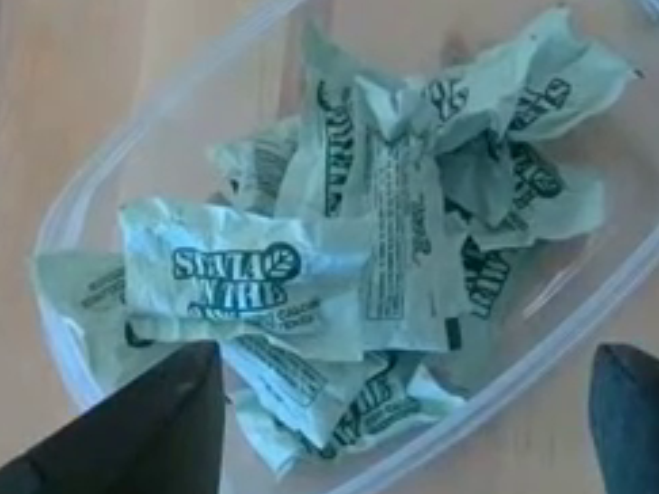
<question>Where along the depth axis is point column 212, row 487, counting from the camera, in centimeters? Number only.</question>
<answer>9.7</answer>
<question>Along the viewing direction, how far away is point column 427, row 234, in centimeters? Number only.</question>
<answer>18.6</answer>
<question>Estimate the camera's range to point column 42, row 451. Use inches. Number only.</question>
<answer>3.0</answer>
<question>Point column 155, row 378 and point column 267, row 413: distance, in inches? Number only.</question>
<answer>4.5</answer>
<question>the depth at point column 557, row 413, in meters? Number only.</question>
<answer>0.200</answer>
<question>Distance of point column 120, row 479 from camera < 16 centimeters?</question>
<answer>Yes.</answer>
